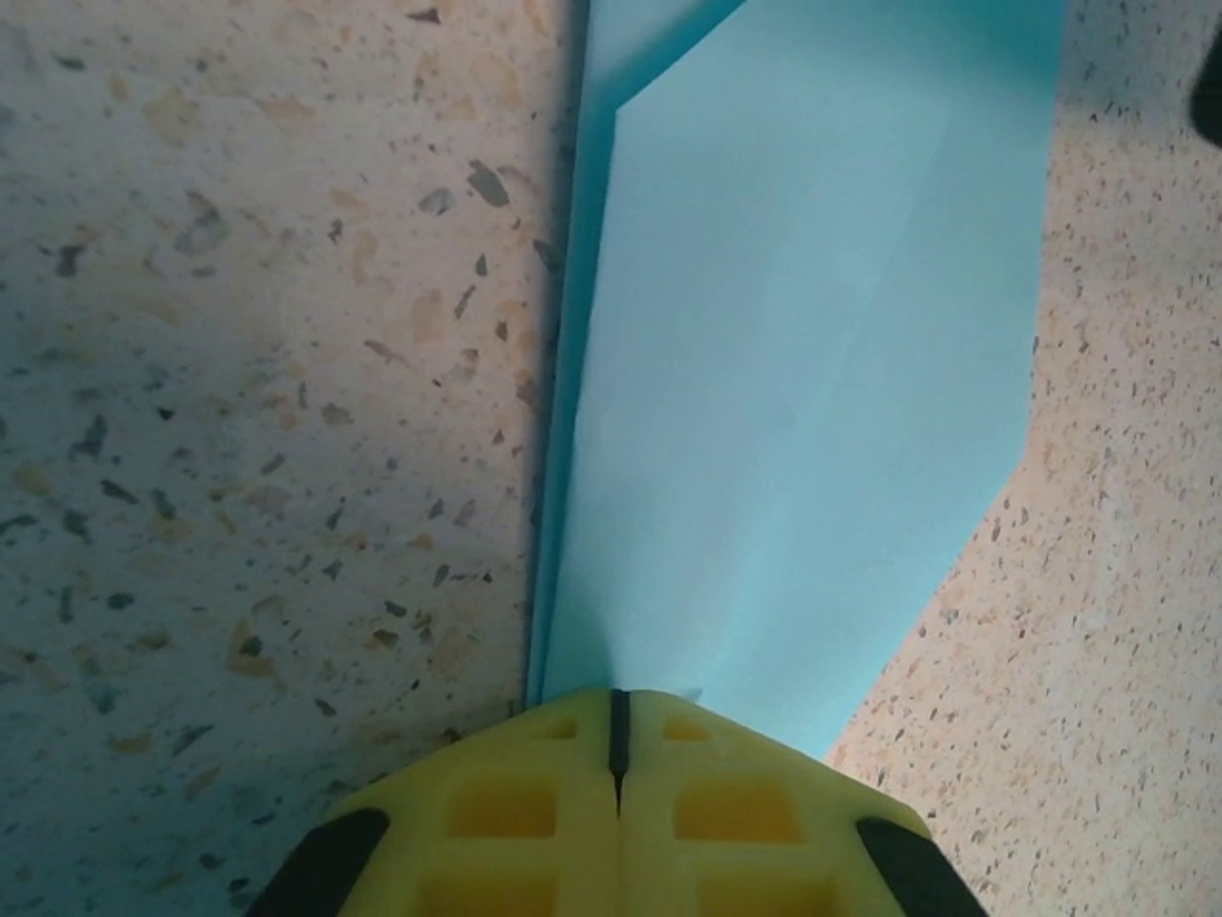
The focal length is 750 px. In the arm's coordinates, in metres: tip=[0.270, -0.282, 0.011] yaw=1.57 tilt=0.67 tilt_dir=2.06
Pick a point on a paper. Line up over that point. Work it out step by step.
Paper: at (799, 300)
Spot straight below the gripper: (607, 720)
Gap right in the image ≈ 0.031 m
Gap up in the image ≈ 0.053 m
Image right, in the arm's axes = (cos(yaw), sin(yaw)) = (cos(1.57), sin(1.57)) = (0.001, 1.000)
Image up, in the arm's axes = (-sin(yaw), cos(yaw)) = (-1.000, 0.001)
Move = gap right × image right + gap up × image up = 0.031 × (0.001, 1.000) + 0.053 × (-1.000, 0.001) = (-0.053, 0.031) m
Target = tip + move = (0.270, -0.282) + (-0.053, 0.031) = (0.217, -0.251) m
Length of the move = √((-0.053)² + 0.031²) = 0.061 m
Lined up to begin with (within 0.02 m)? 0.061 ≥ 0.02, so no
